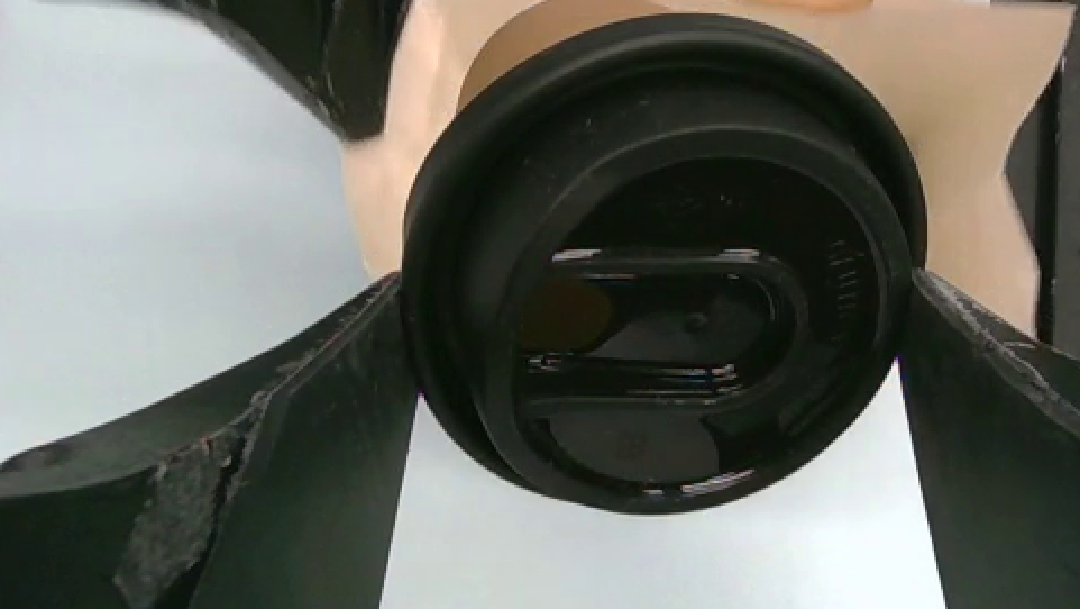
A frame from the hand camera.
Query: How wide must the gripper open to fit around the black lid at (663, 250)?
A: 4.5 in
B: 3.2 in
Result: B
Query: Find the depth of the black lid at (663, 250).
A: 9.8 in
B: 2.7 in
C: 5.1 in
D: 18.6 in
Result: C
